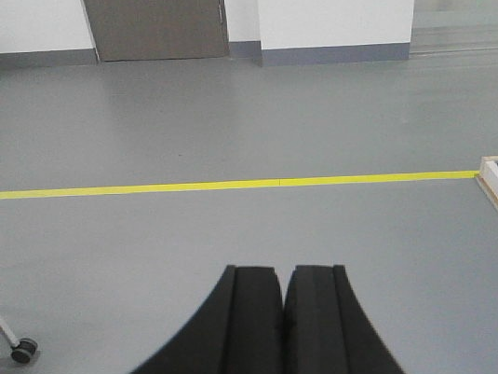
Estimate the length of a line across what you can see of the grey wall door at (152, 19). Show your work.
Real size ≈ 92.7 cm
Opposite edges: (87, 19), (225, 19)
Size in the image = 225 - 87 = 138 px
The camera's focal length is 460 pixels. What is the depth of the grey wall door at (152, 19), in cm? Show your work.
Depth = focal length * real size / size in the image = 460 * 92.7 / 138 = 309.0 cm
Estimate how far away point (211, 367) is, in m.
0.09
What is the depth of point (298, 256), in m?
1.45
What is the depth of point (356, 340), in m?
0.10
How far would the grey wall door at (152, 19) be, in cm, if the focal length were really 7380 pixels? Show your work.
Depth = focal length * real size / size in the image = 7380 * 92.7 / 138 = 4957.4 cm
